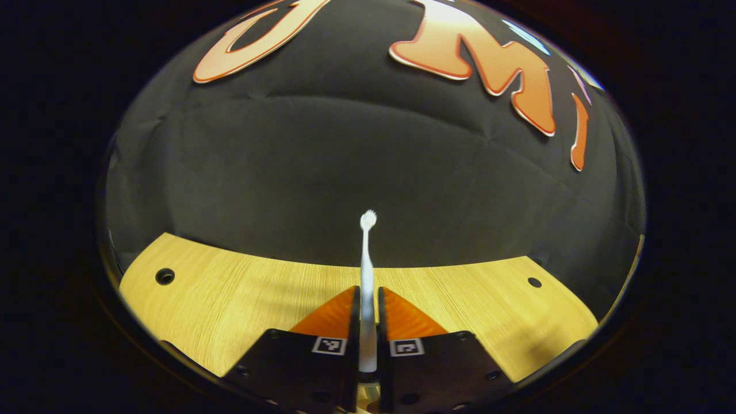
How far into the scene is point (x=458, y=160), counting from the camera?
Approx. 24 cm.
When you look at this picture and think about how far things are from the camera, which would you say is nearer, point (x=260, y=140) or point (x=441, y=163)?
Point (x=260, y=140).
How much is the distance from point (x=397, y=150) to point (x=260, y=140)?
Approx. 19 cm.
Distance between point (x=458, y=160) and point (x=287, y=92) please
Approx. 26 cm.
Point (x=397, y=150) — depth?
Approx. 23 cm.
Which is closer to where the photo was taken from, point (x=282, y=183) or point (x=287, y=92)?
Point (x=287, y=92).
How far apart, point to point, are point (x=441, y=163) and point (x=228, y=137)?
Approx. 32 cm.
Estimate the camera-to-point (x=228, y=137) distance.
Approx. 19 cm.
